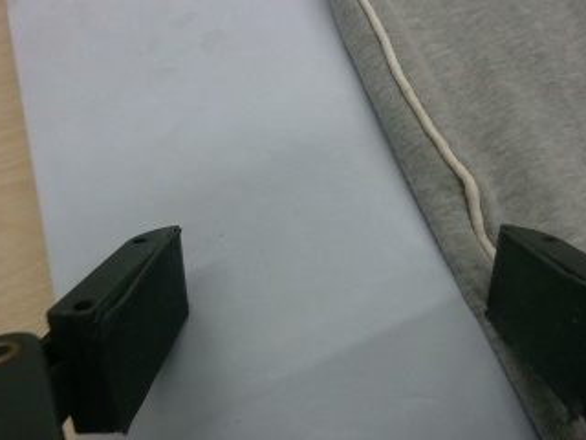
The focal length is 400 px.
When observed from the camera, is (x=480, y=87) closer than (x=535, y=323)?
No

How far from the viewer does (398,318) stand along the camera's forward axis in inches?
4.58

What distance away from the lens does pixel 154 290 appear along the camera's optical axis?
0.083 metres

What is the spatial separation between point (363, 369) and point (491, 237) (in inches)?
2.02

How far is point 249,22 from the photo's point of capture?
165mm

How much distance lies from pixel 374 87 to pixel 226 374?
11.2cm

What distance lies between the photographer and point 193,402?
10.8 centimetres

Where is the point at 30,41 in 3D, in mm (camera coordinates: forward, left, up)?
(167, 109, 75)

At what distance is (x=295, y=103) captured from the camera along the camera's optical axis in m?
0.147

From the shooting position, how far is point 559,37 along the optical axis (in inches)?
5.79

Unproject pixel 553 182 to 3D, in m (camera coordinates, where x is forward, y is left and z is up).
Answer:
(0.116, -0.079, 0.011)

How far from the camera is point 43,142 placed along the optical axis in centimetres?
15.1

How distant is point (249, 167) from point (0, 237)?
93mm

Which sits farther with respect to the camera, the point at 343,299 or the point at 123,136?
the point at 123,136

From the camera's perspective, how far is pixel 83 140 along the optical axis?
0.149 m

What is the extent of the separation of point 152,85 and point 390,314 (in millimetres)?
124

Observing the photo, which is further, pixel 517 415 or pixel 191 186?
pixel 191 186
